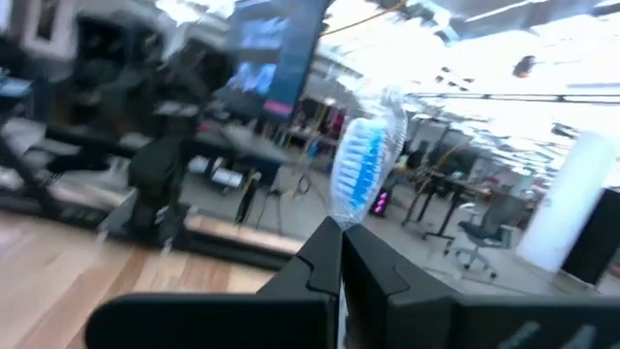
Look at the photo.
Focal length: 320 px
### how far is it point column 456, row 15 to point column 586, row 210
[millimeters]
I'd say 3583 millimeters.

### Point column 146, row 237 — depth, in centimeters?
I'd say 56.1 centimeters.

